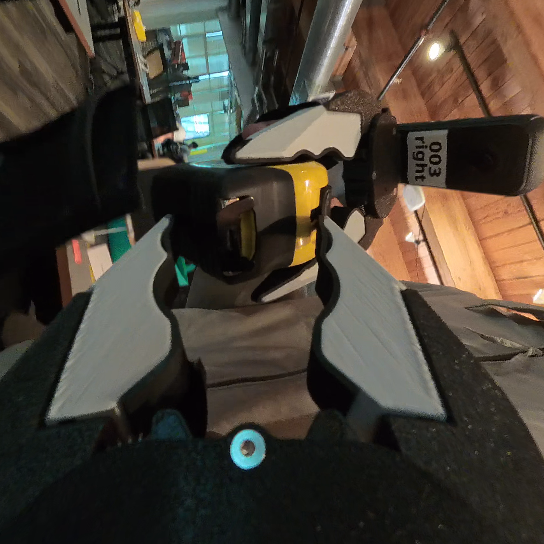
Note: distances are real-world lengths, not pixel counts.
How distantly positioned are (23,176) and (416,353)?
84.9 centimetres

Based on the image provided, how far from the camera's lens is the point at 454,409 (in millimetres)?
66

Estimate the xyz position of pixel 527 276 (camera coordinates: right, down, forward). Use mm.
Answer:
(1990, 18, 2601)

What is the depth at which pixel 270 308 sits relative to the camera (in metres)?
0.290

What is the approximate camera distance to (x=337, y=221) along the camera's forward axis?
0.641 ft

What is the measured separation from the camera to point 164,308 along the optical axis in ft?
0.298

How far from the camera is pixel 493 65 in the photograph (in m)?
2.342

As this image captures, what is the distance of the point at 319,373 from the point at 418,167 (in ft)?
0.672

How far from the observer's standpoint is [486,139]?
18.6 centimetres

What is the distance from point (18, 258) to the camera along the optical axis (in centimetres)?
50.7

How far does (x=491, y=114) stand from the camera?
247.0 centimetres

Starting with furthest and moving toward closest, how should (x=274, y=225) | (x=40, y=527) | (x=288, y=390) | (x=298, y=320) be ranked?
1. (x=298, y=320)
2. (x=288, y=390)
3. (x=274, y=225)
4. (x=40, y=527)

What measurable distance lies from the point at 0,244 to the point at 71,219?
0.597ft

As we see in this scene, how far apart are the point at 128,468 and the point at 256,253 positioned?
93 mm

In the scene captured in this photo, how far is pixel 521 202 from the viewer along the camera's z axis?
2471 millimetres

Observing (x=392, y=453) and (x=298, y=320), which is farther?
(x=298, y=320)

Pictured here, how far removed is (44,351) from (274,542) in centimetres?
6.1

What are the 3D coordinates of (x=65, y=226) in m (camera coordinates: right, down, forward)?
(-0.340, -0.076, 0.490)

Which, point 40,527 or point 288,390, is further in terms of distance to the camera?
point 288,390

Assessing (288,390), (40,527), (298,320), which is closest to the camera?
(40,527)

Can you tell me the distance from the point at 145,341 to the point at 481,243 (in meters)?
3.454

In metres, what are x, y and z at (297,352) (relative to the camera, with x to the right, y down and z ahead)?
(0.020, 0.063, 0.259)

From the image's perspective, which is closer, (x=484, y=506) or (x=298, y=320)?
(x=484, y=506)
